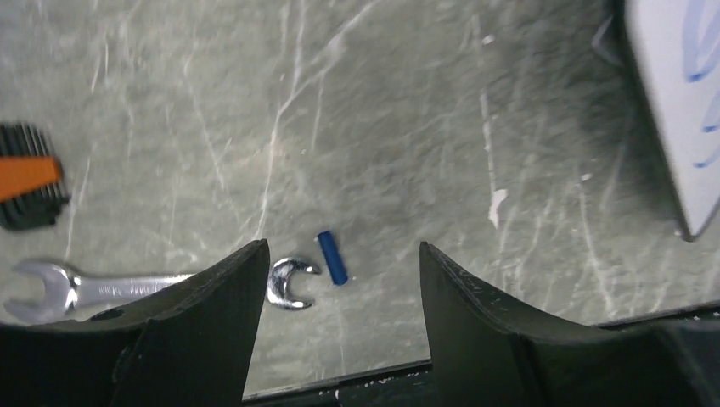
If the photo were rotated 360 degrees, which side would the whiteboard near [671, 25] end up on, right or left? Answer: right
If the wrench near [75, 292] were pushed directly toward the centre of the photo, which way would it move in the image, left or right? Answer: right
